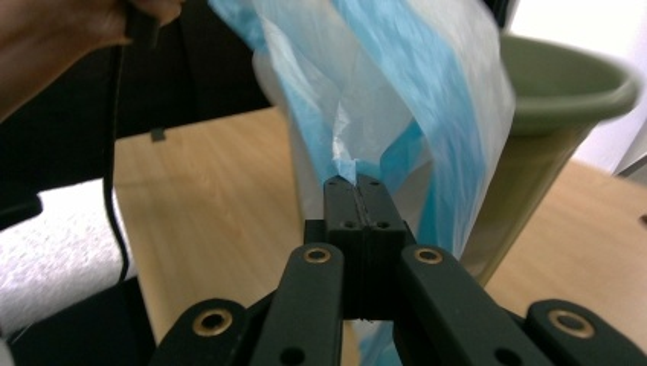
camera distance the spot at pixel (263, 279) minus the bin seen at (557, 84) = 6 centimeters
the spot at pixel (194, 206) / the spot at pixel (138, 110) distance = 94 centimeters
measured distance the bin seen at (557, 84) to the spot at pixel (547, 205) = 23 centimeters
the spot at pixel (286, 192) compared to the spot at pixel (244, 269), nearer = The spot at pixel (244, 269)
nearer item, the spot at pixel (547, 205) vs the spot at pixel (86, 240) = The spot at pixel (547, 205)
the spot at pixel (194, 206) distance from viewpoint = 38 centimeters
